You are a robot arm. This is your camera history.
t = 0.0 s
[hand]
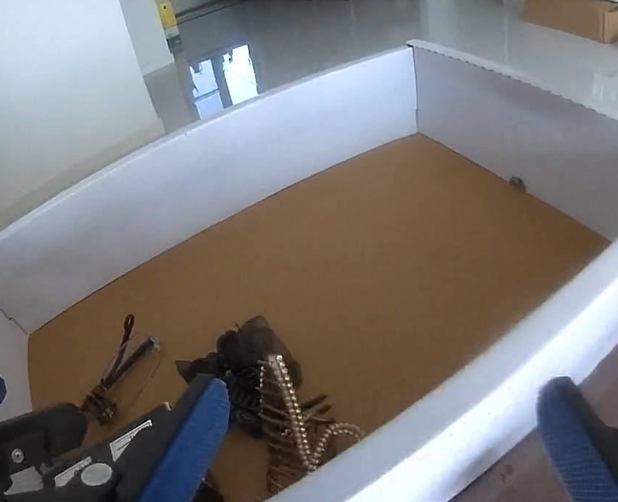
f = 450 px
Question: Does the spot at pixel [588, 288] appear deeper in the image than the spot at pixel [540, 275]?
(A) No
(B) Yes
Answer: (A) No

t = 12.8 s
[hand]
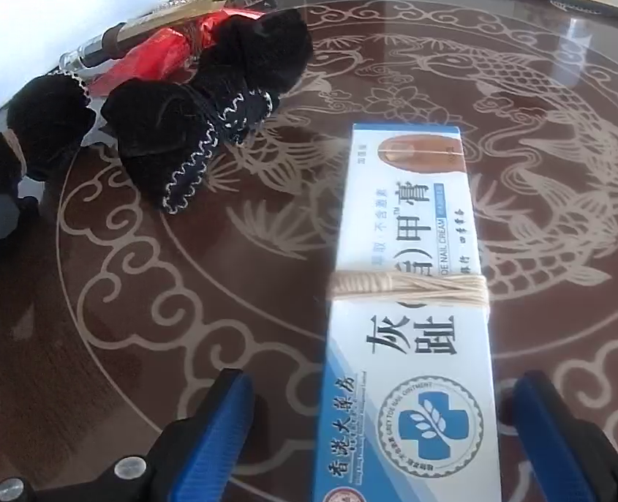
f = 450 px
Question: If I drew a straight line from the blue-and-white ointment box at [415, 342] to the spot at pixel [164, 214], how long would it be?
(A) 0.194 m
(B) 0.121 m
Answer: (B) 0.121 m

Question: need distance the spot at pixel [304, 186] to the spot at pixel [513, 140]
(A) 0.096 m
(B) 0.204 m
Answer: (A) 0.096 m

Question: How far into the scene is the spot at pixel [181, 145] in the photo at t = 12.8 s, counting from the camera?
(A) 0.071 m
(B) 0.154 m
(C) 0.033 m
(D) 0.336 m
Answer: (B) 0.154 m

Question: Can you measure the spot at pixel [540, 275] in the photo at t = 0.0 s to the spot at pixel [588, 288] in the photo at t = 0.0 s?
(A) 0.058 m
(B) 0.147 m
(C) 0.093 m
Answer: (B) 0.147 m

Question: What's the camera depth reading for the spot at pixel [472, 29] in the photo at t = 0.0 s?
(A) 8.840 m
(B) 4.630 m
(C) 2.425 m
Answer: (C) 2.425 m

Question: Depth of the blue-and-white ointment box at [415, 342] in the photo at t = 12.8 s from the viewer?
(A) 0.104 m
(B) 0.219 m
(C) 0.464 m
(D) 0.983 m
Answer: (A) 0.104 m

